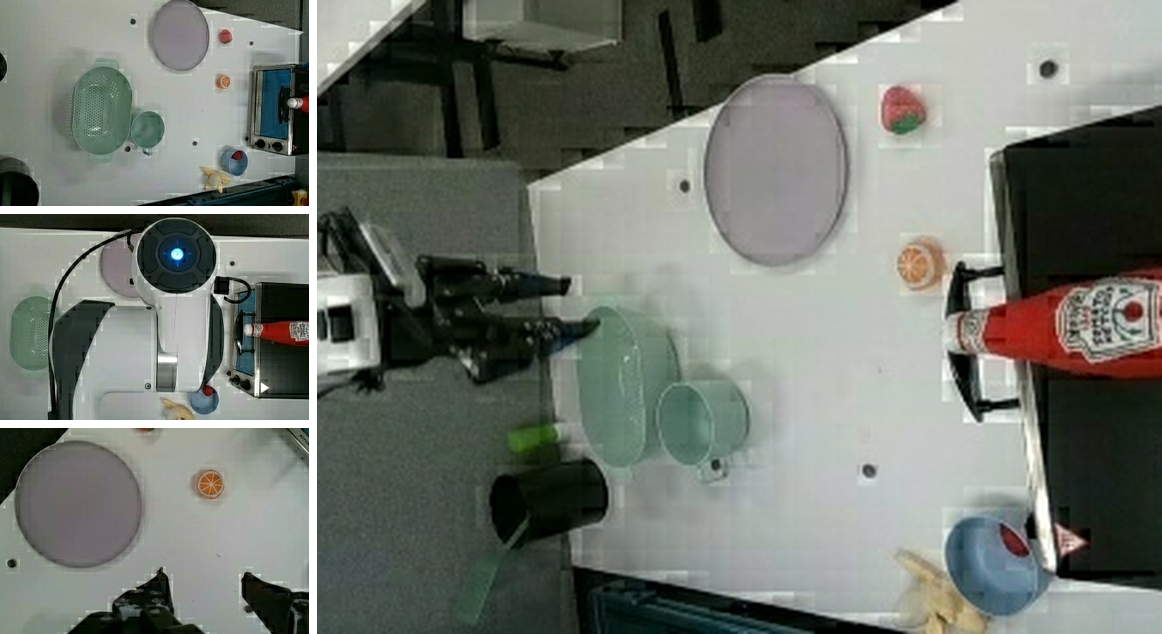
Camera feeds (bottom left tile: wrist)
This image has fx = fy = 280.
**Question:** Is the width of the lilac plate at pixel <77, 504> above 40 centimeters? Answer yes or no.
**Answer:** No.

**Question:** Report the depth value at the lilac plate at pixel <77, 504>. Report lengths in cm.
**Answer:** 49.1

